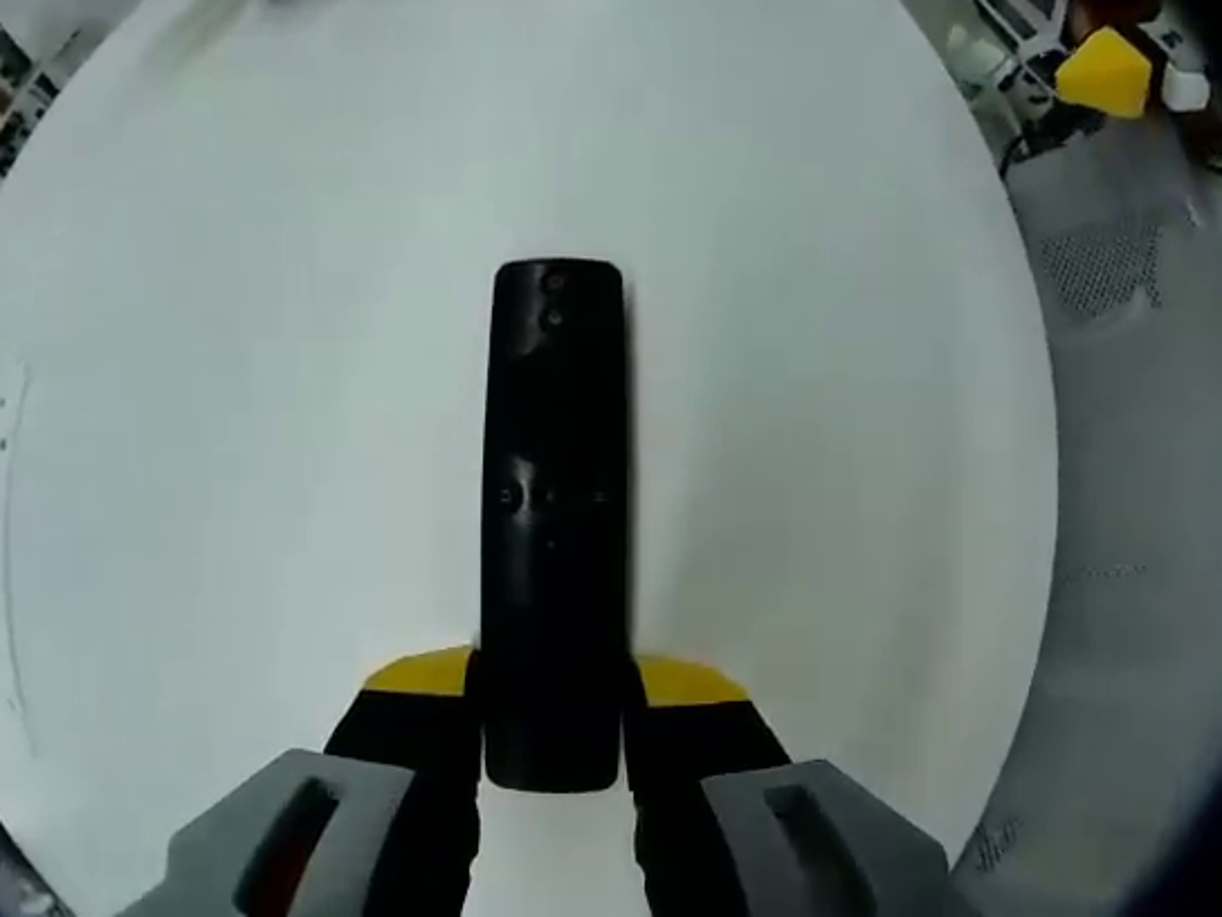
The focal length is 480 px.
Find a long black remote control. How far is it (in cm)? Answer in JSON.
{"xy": [553, 652], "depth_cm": 10.3}
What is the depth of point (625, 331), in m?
0.142
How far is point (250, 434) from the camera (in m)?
0.141
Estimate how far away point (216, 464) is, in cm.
13.9
